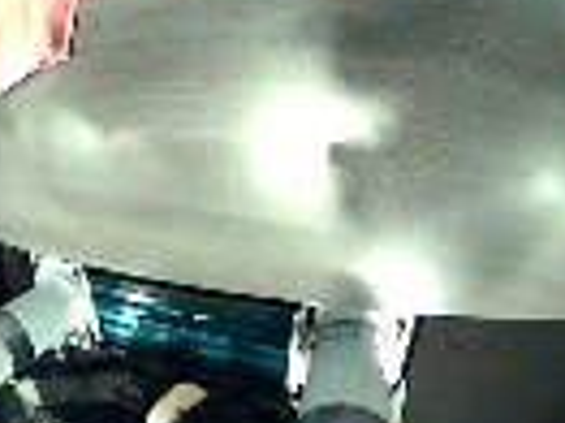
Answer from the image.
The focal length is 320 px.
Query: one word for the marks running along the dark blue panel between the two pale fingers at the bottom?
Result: Streaks
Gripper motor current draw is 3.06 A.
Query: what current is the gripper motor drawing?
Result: 3.06 A
Query: Now determine: the spot at pixel (390, 118) or the spot at pixel (222, 239), which is farther from the camera?
Result: spot at pixel (222, 239)
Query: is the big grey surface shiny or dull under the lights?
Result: It's shiny, with bright glare spots on it.
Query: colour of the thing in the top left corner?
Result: pinkish red
Query: how far between the spot at pixel (114, 312) and the spot at (381, 140)
[millimetres] Digits only.
Result: 443
